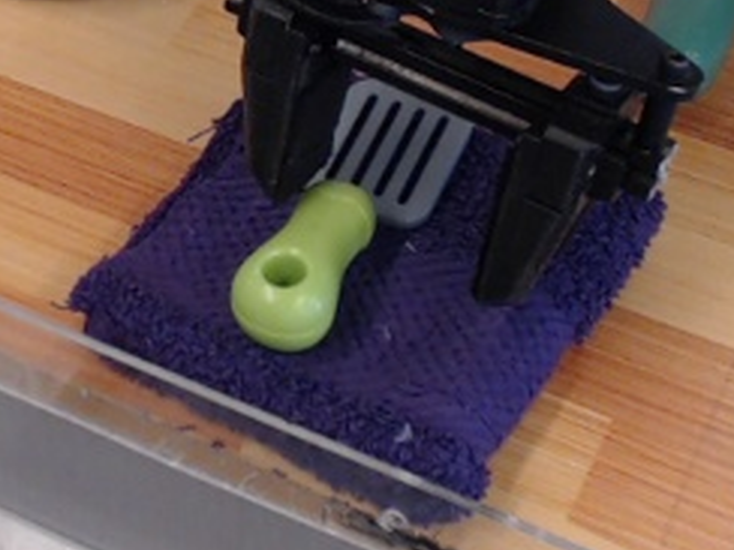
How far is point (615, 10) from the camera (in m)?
0.369
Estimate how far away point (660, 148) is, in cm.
36.3
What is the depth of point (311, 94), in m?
0.399
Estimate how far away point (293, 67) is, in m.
0.387
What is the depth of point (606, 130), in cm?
35.9
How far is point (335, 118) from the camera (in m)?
0.420
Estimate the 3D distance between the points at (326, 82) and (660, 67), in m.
0.079
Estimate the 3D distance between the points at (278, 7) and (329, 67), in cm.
2.5
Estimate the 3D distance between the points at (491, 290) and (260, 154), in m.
0.059
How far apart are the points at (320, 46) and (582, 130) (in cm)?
5.8
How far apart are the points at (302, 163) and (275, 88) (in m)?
0.028
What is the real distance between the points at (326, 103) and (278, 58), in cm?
2.7
